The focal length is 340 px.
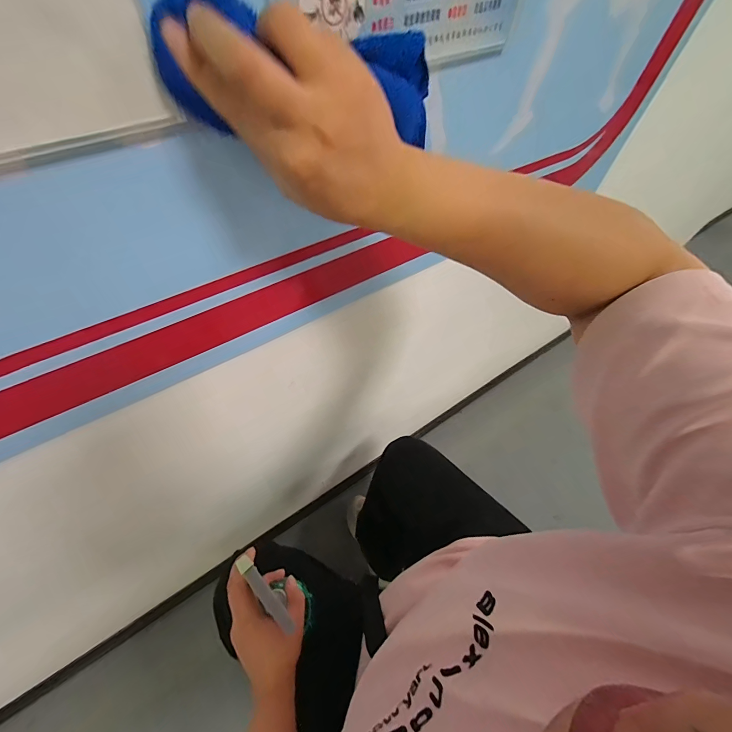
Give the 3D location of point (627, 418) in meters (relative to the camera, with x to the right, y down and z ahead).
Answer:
(0.170, 0.034, 0.220)

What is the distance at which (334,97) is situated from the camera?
0.172 metres

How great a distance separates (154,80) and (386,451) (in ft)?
2.534

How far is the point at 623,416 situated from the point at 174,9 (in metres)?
0.336

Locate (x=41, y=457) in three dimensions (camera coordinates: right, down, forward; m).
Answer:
(-0.419, 0.118, 0.437)

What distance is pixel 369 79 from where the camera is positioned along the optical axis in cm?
18.6

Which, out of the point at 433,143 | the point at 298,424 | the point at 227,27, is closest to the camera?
the point at 227,27

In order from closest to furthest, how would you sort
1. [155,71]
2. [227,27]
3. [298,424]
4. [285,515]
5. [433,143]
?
[227,27]
[155,71]
[433,143]
[298,424]
[285,515]

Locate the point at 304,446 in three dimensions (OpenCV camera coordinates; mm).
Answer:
(-123, 161, 677)

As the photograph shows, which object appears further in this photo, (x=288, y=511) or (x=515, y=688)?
(x=288, y=511)

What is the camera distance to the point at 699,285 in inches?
8.52

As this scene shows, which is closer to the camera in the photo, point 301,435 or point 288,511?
point 301,435

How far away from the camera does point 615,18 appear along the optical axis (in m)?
0.362

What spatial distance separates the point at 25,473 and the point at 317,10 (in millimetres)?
567

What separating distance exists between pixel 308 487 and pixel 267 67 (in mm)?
894

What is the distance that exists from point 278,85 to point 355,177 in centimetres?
5.8

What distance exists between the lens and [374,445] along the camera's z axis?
0.943 m

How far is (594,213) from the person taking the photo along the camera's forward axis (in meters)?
0.246

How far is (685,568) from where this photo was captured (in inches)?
6.39

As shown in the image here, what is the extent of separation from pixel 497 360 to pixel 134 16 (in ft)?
2.420

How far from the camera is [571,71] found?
41.8cm

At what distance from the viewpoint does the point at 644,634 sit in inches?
6.53
